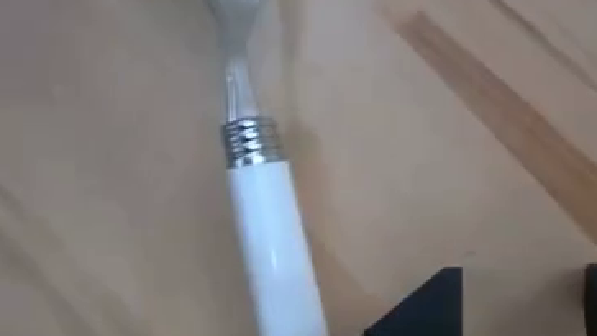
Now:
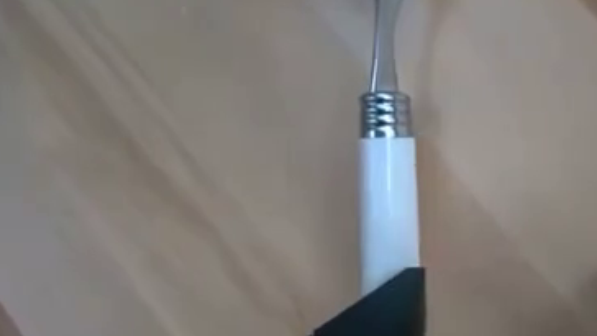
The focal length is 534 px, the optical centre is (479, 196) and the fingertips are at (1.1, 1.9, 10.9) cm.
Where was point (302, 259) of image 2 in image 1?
[153, 312]
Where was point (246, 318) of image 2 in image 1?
out of view
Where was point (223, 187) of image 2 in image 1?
[62, 237]
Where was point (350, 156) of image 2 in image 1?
[216, 190]
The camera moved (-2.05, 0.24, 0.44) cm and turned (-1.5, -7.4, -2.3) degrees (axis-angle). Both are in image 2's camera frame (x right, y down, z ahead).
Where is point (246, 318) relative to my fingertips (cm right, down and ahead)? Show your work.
In image 1: out of view, so can't triangulate
Depth by eye ≈ 13.3 cm
Right of the camera = (x - centre x) · depth / focal length = (246 - 479) · 13.3 / 534 = -5.8 cm
Down from the camera = (y - centre y) · depth / focal length = (318 - 196) · 13.3 / 534 = 3.0 cm
From the fingertips = (right, down, depth) - fingertips = (-5.8, 3.0, 13.3) - (1.1, 1.9, 10.9) = (-6.9, 1.1, 2.4) cm
Between the fingers? no
